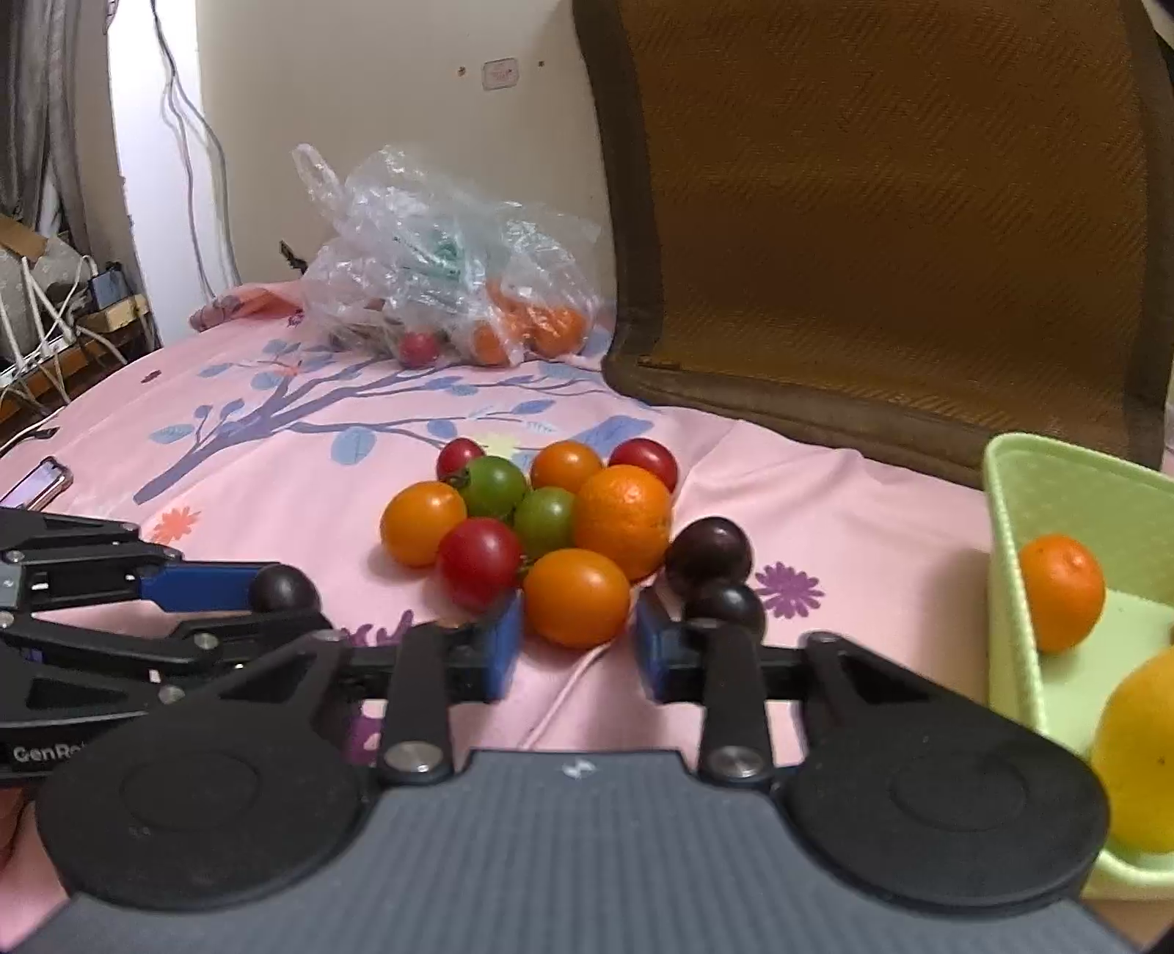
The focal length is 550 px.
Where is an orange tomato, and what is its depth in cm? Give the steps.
Pixel: (577, 595)
Edges: (577, 548), (577, 651)
Apparent span = 651 − 548 = 103 px
Actual span ≈ 3.1 cm
Distance from the camera = focal length × actual span / apparent span = 550 × 3.1 / 103 = 16.6 cm
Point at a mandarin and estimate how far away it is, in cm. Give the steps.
Pixel: (624, 518)
Edges: (581, 489), (667, 545)
Apparent span = √((667 − 581)² + (545 − 489)²) = 103 px
Actual span ≈ 3.4 cm
Distance from the camera = focal length × actual span / apparent span = 550 × 3.4 / 103 = 18.2 cm
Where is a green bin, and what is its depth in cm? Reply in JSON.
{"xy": [1028, 514], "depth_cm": 16.0}
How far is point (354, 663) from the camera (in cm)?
8.4
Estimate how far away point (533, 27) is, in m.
0.308
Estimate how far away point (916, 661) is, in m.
0.144
